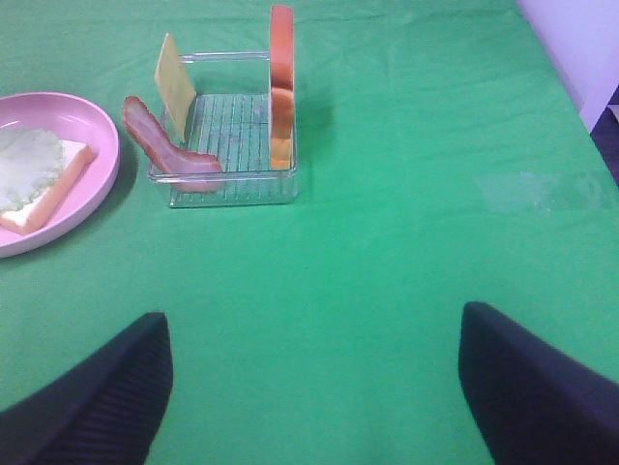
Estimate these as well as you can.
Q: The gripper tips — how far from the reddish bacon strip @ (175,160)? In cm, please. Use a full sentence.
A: Measured at the fingertips, my distance to the reddish bacon strip @ (175,160) is 35.9 centimetres.
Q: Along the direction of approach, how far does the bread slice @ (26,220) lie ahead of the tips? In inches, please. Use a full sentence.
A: Projected onto the approach axis, the distance from the fingertips to the bread slice @ (26,220) comes to 11.7 inches.
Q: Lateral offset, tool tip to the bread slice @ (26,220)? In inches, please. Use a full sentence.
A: Seen from the wrist camera, the bread slice @ (26,220) is offset from the fingertips by 9.4 inches left.
